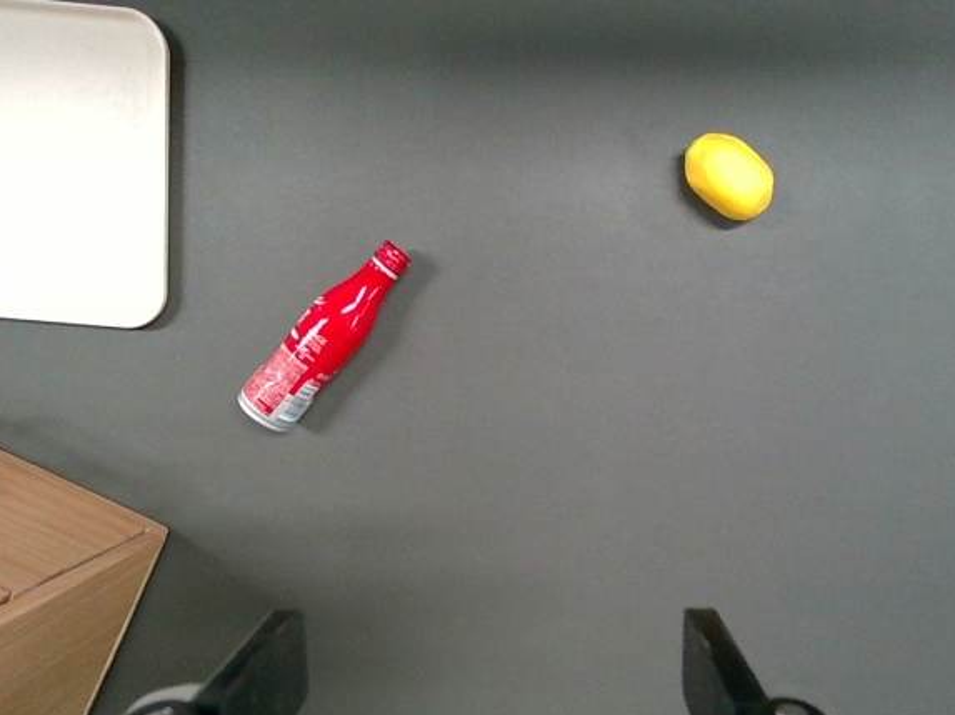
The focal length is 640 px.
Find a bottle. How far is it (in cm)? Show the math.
Location: (337, 324)
Endpoints: (255, 421), (399, 250)
Size in pixels = √((399 − 255)² + (421 − 250)²) = 224 px
Actual size ≈ 18.7 cm
Distance from the camera = focal length × actual size ÷ size in pixels = 640 × 18.7 ÷ 224 = 53.4 cm
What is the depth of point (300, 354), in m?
0.52
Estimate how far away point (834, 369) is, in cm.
58.0
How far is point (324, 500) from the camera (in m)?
0.59
